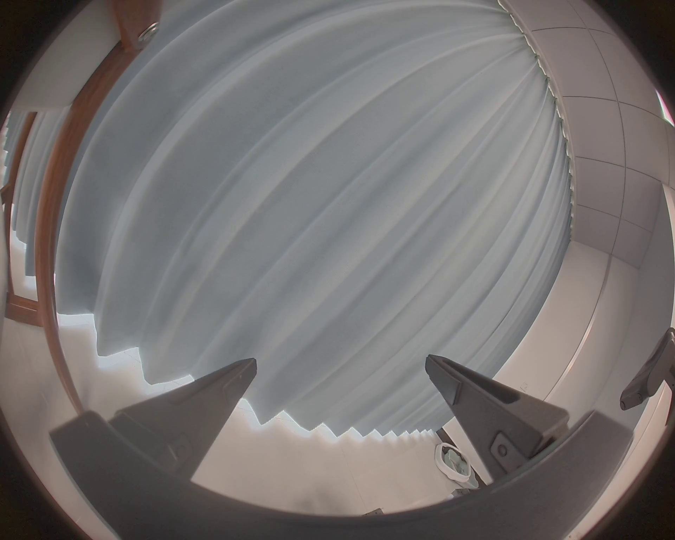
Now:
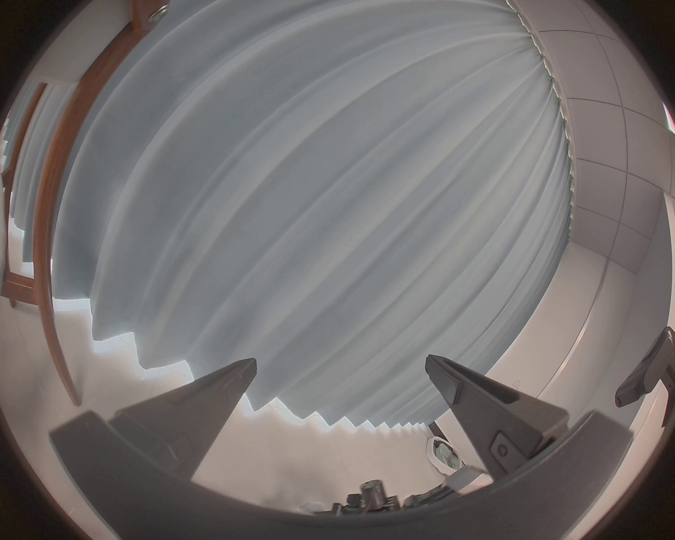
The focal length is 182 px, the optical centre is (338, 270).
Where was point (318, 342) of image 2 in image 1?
[324, 355]
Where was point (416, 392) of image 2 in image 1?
[423, 399]
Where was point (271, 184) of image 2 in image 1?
[274, 201]
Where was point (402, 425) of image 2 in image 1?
[409, 433]
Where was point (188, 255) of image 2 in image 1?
[192, 272]
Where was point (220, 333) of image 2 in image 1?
[225, 347]
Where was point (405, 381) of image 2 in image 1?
[411, 389]
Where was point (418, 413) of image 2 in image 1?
[425, 420]
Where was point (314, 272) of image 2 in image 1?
[319, 287]
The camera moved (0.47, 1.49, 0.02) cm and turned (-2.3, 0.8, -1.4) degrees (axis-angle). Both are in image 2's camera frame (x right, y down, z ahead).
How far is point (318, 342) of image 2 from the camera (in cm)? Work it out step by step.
In image 1: (324, 355)
Lens distortion: small
With the camera's turn undone = (324, 355) rotated by (2.3, -0.8, 1.4) degrees = (320, 346)
Parallax in y = 346 - 342 = 4 px, too small to triangulate
Depth ≈ 51.2 cm
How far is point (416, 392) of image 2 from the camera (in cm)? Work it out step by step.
In image 1: (423, 399)
Lens distortion: too large to triangulate
Depth ≈ 85.1 cm
